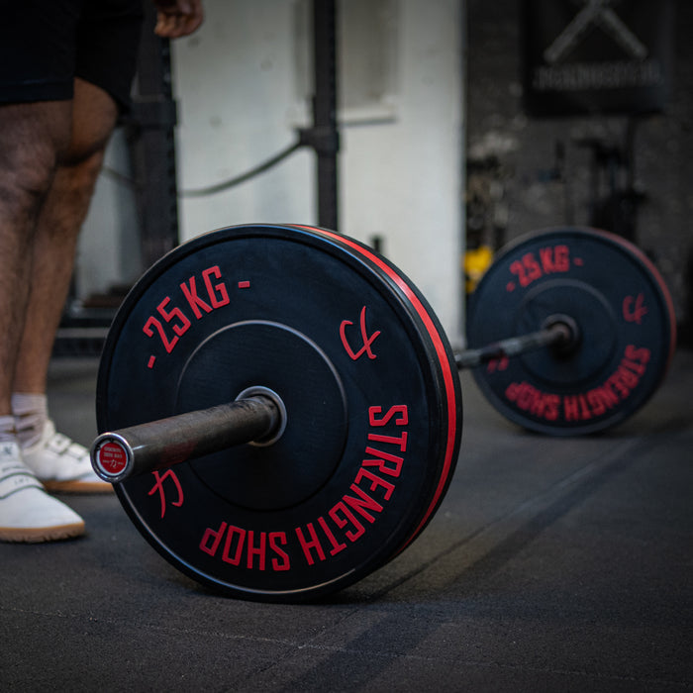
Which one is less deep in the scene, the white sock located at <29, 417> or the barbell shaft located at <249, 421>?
the barbell shaft

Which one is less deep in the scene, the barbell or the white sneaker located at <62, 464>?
the barbell

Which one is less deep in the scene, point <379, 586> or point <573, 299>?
point <379, 586>

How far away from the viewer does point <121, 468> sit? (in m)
1.51m

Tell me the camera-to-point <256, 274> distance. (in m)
1.71m

